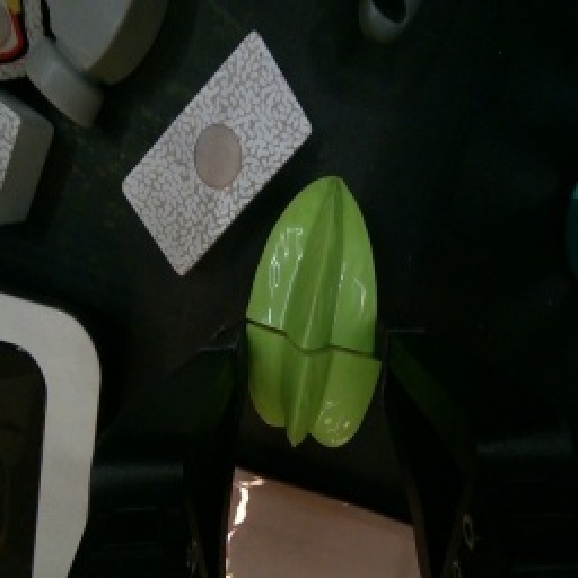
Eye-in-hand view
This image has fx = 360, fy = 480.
1. Compute the depth of pixel column 506, row 328 in camera coordinates. (in cm)
around 18.5 cm
2. how far away is pixel column 445, row 301 from the camera in this shot
(in cm)
around 18.4 cm
3. In this picture, how far from the camera is pixel column 59, row 328 in cm?
around 15.1 cm
